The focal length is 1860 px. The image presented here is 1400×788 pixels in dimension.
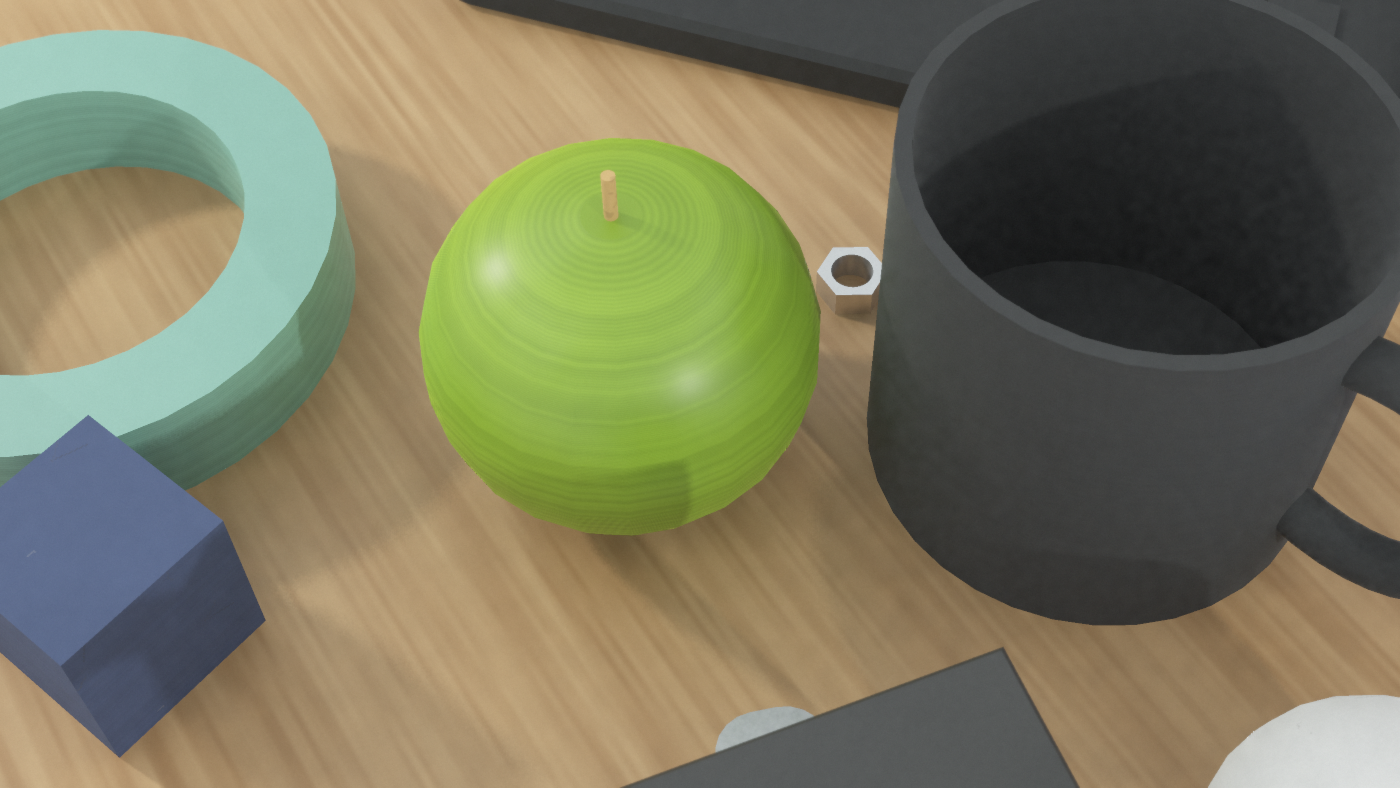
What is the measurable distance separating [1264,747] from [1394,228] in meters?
0.092

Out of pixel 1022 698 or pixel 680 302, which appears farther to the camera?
pixel 680 302

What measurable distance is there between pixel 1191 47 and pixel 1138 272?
0.064 metres

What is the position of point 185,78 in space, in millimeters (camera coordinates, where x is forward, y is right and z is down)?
(403, -111, -68)

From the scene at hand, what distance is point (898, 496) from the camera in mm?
358

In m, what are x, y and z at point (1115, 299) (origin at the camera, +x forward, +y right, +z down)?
(0.389, 0.087, -0.020)

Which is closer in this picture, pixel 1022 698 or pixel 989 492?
pixel 1022 698

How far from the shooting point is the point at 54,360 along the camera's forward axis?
39.0 centimetres

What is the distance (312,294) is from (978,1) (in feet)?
0.555

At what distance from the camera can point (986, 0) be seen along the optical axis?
0.430 metres

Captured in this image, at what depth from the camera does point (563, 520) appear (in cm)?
33.6

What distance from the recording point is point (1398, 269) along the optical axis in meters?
0.294

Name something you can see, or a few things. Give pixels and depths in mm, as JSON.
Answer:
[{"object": "nut", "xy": [849, 265], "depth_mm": 397}]

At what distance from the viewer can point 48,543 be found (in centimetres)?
32.1

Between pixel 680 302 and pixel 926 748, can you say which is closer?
pixel 926 748

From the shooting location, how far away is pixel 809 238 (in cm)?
40.5

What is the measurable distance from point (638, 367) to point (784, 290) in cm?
3.2

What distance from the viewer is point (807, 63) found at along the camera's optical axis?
42.4cm
